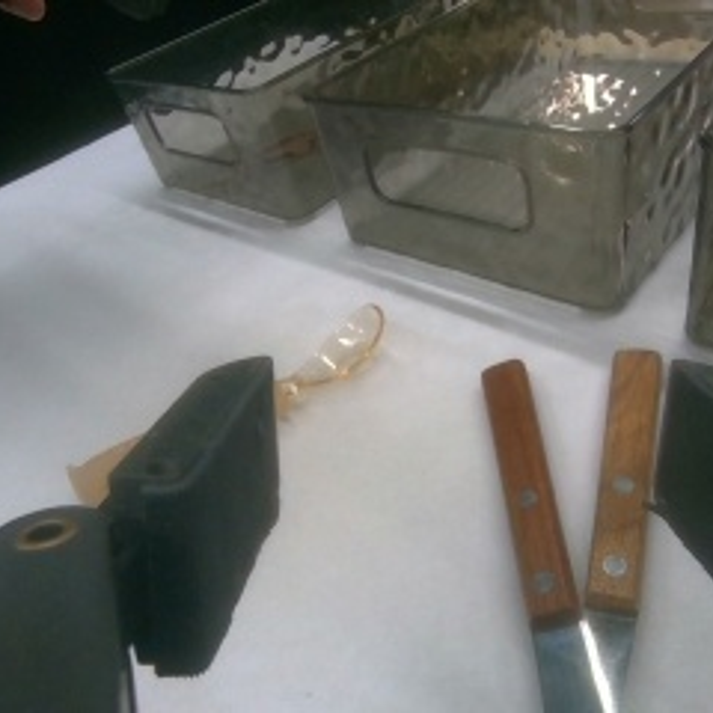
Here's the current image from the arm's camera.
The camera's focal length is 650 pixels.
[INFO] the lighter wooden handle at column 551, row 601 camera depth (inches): 6.3
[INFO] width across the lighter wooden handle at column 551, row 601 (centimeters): 1.4
